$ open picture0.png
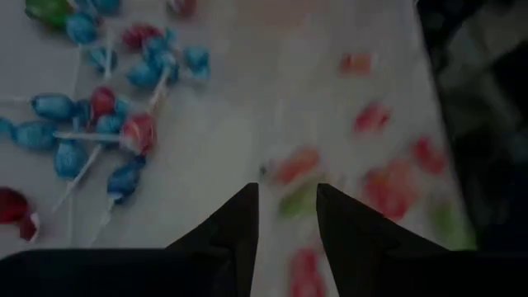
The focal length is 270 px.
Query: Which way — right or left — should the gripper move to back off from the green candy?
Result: right
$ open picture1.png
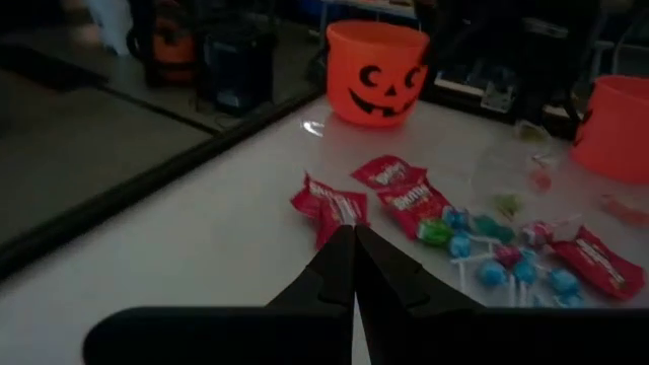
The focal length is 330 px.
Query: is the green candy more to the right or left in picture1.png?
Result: right
